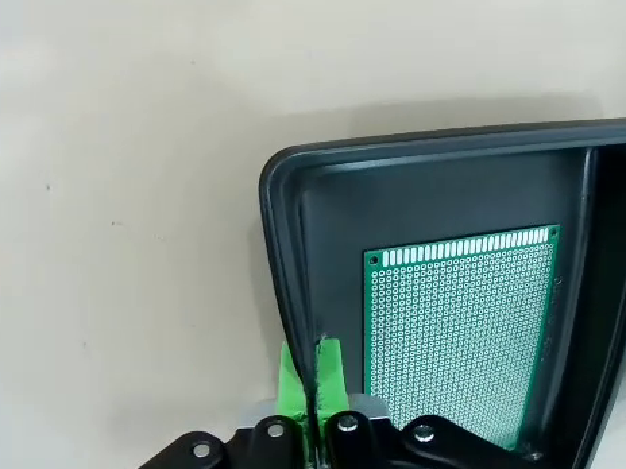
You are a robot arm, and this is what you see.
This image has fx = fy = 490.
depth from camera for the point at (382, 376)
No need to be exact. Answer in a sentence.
The point at (382, 376) sits about 17 centimeters away.
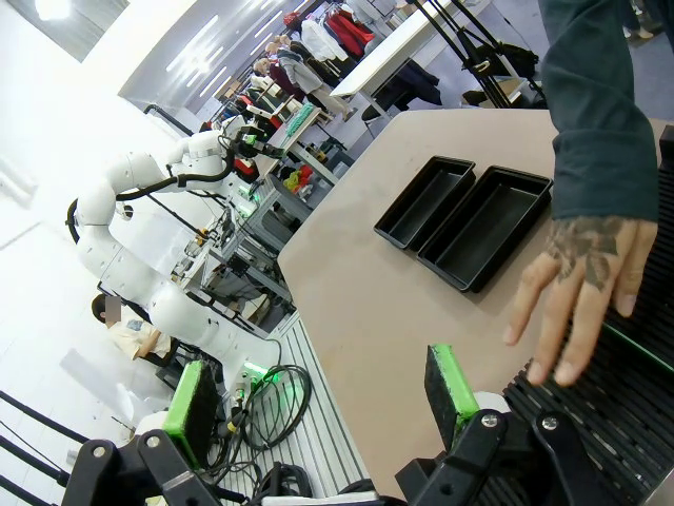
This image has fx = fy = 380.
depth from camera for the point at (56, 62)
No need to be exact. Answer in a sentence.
The point at (56, 62) sits about 284 centimeters away.
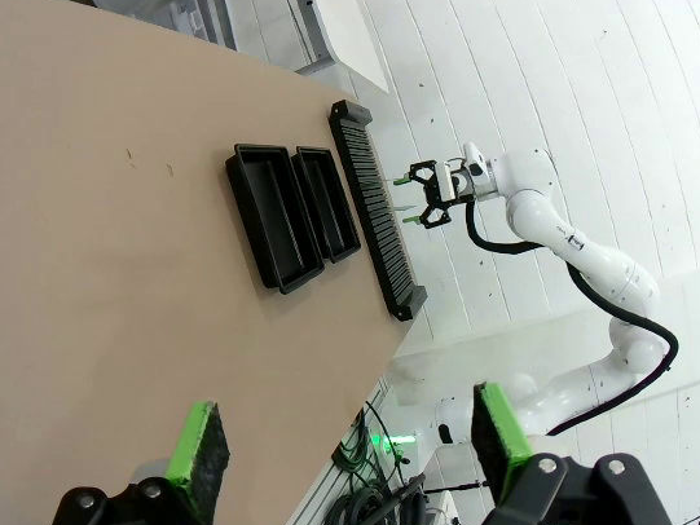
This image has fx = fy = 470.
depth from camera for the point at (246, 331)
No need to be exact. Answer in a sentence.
The point at (246, 331) sits about 51 centimeters away.
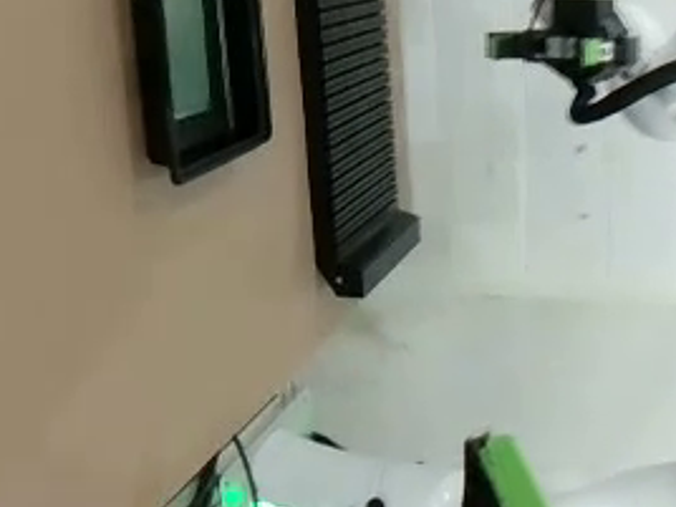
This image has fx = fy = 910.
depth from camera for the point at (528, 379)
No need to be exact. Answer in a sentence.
The point at (528, 379) sits about 210 centimeters away.
